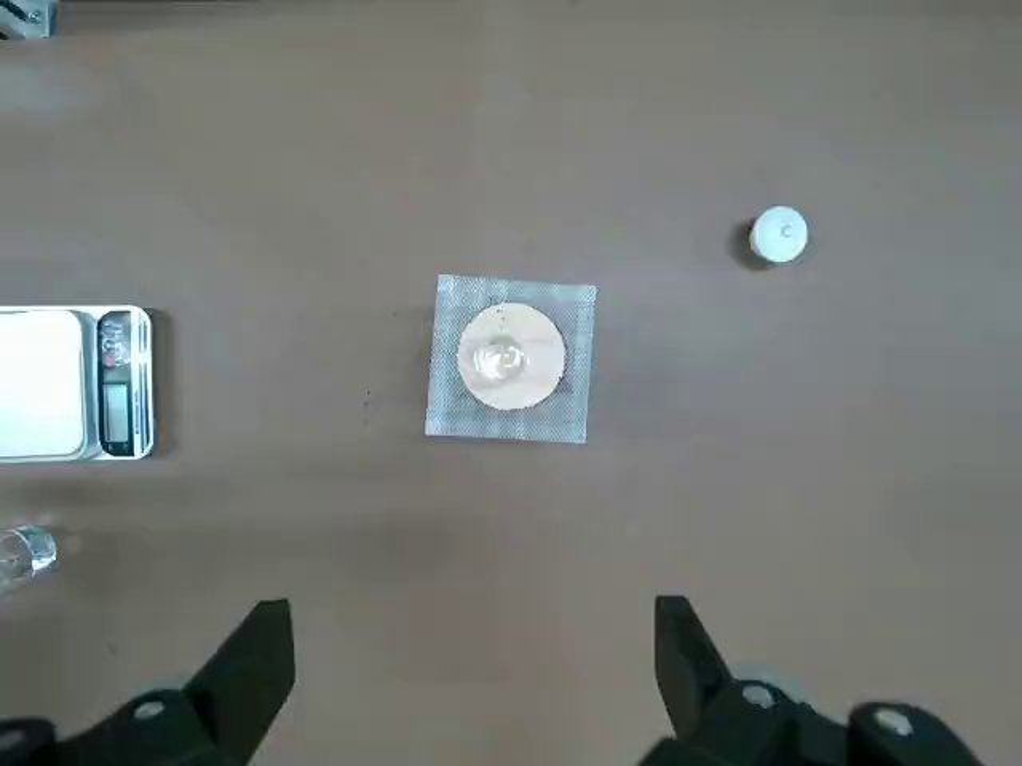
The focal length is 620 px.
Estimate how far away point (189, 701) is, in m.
0.101
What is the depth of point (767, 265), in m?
0.609
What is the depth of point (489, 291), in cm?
48.7
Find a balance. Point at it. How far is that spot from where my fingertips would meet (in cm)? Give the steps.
Where the fingertips would meet: at (479, 602), depth ≈ 15.6 cm
Balance: at (75, 363), depth ≈ 57.5 cm
Forward = object depth − fingertip depth = 57.5 − 15.6 = 41.9 cm
Right of the fingertips ≈ -40.2 cm
Down from the fingertips ≈ -7.6 cm
Straight-line distance = √(forward² + right² + down²) = √(41.9² + (-40.2)² + (-7.6)²) = 58.6 cm
